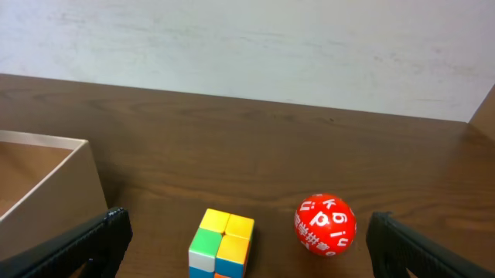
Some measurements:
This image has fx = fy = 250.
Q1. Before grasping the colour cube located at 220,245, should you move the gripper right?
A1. Nope

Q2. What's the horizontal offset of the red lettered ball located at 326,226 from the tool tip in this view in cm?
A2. right: 7.7

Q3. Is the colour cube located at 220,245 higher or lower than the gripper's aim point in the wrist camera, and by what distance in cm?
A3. down: 10.4

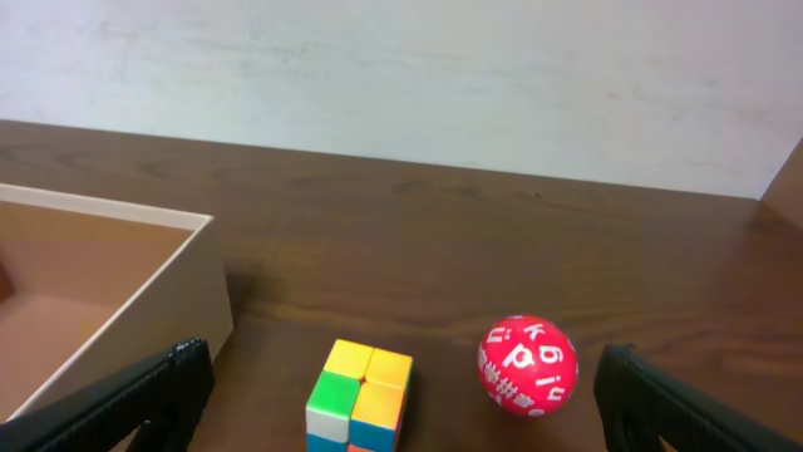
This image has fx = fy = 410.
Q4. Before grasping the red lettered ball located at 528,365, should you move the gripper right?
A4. Yep

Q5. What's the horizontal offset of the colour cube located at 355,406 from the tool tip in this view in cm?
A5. left: 2.2

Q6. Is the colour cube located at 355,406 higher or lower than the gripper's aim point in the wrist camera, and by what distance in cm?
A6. down: 10.4

